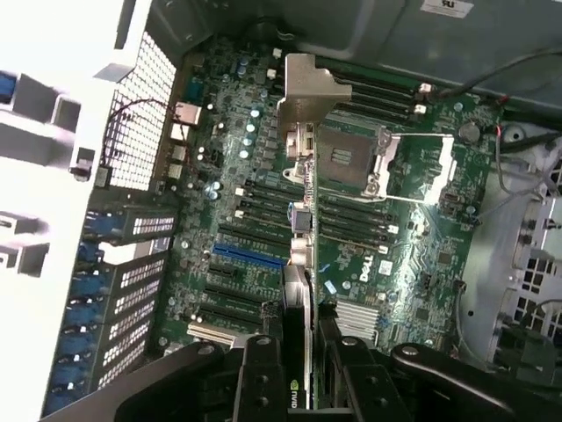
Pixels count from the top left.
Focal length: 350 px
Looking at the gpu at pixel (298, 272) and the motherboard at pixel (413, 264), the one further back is the motherboard.
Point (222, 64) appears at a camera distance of 0.343 m.
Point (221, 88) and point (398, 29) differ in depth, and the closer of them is point (398, 29).
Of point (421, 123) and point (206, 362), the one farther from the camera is point (421, 123).
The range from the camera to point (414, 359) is 0.098 m.
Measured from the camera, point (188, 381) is 0.090 m away.
